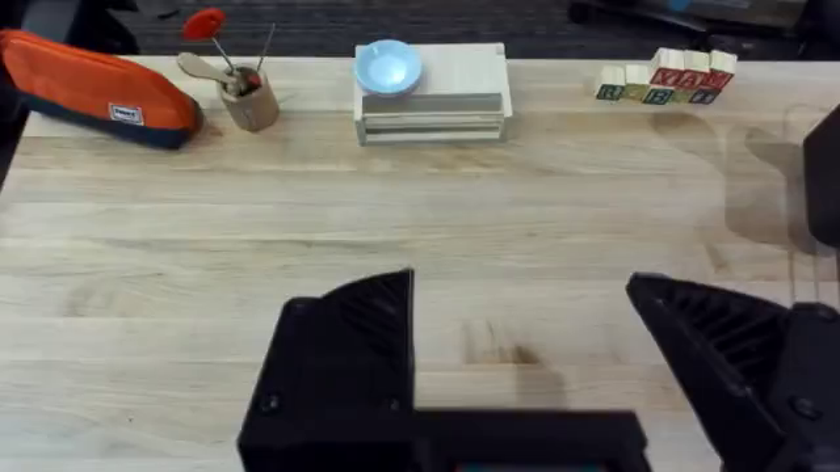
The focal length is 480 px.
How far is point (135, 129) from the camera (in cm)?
58.1
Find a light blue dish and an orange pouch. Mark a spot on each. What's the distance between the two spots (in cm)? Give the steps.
Light blue dish: pixel (389, 66), depth ≈ 57.0 cm
Orange pouch: pixel (85, 87), depth ≈ 55.3 cm
Offset across the image ≈ 35.1 cm
Depth offset = 57.0 − 55.3 = 1.7 cm
Straight-line distance = √(offset across the image² + depth offset²) = √(35.1² + 1.7²) = 35.1 cm
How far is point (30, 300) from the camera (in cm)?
52.5
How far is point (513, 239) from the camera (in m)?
0.553
